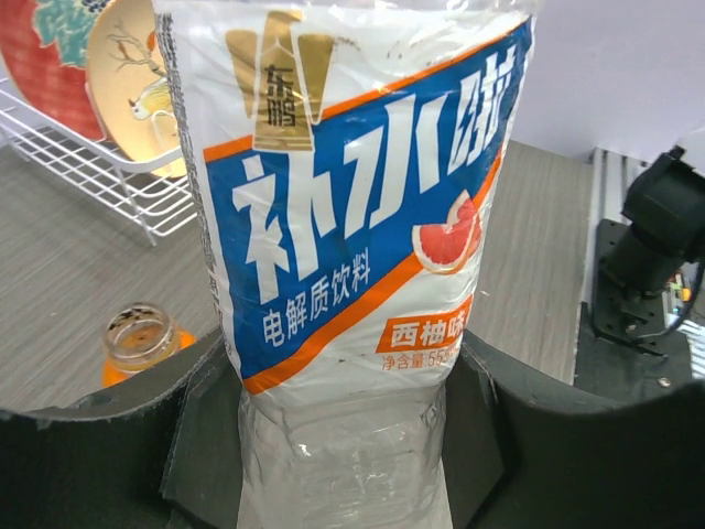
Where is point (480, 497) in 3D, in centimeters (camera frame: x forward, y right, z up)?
(9.3, 2.8, -5.0)

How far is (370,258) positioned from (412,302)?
0.52 inches

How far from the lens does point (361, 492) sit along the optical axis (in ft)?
0.362

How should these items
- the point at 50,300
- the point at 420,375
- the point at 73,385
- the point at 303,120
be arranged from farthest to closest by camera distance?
the point at 50,300, the point at 73,385, the point at 420,375, the point at 303,120

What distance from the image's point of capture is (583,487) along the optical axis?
58 mm

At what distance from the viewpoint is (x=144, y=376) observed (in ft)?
0.293

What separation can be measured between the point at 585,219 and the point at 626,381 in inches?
9.58

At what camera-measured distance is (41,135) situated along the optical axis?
19.92 inches

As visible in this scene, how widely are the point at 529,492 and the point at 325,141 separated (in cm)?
6.4

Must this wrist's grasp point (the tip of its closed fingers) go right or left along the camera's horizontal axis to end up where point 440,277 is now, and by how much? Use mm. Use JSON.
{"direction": "right", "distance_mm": 19}

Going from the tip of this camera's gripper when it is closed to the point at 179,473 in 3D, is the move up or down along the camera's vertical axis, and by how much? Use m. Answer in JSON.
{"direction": "down", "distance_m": 0.020}

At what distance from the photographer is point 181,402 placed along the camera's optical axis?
3.19 inches

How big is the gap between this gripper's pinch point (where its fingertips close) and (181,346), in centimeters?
15.4

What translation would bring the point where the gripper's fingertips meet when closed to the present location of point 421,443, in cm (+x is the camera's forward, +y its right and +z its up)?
(-4.4, 2.0, -2.5)

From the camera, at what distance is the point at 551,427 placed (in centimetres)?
6.1

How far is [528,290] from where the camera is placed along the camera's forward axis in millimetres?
457

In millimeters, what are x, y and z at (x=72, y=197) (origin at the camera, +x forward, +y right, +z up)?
(478, -314, 77)

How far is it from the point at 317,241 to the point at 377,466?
6.5 cm

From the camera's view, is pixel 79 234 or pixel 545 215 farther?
pixel 545 215

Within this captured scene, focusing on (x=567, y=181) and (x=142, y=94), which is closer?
(x=142, y=94)

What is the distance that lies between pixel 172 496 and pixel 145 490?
0.011 meters

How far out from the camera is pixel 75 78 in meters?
0.490

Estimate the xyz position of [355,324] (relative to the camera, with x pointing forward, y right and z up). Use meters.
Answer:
(0.081, 0.000, -0.011)

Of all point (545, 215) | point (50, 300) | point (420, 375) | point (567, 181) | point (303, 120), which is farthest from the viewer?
point (567, 181)

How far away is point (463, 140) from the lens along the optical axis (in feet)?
0.214
